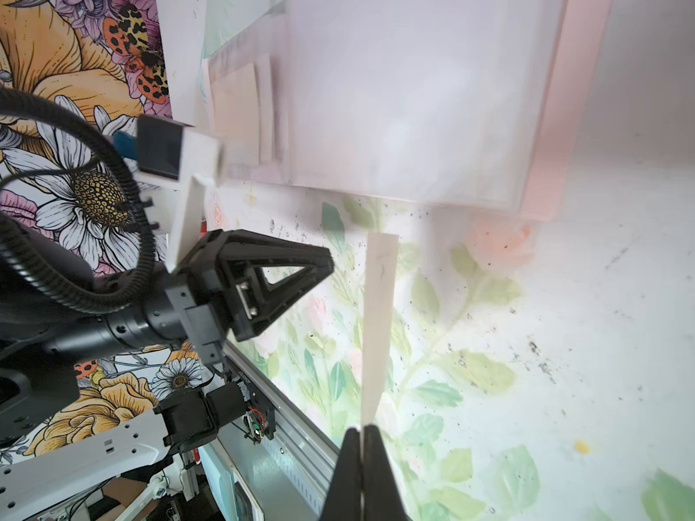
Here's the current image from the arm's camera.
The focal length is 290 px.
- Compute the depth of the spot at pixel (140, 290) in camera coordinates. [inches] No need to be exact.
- 8 inches
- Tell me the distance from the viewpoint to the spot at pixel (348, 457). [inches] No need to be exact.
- 3 inches
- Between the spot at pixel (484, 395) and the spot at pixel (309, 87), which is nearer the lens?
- The spot at pixel (484, 395)
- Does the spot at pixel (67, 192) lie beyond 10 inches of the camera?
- Yes
